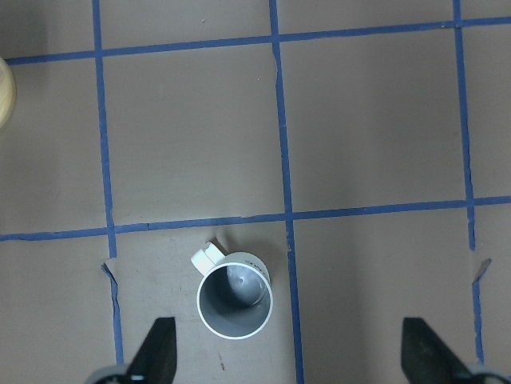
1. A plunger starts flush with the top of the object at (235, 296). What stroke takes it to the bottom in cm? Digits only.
9.4
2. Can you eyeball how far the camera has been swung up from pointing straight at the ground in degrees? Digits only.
2
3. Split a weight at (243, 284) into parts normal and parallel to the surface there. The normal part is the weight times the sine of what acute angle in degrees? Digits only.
89
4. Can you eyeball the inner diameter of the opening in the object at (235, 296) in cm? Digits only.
7.9
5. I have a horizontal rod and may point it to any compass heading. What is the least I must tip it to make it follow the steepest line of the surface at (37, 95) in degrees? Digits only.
0
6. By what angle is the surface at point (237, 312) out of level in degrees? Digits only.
88
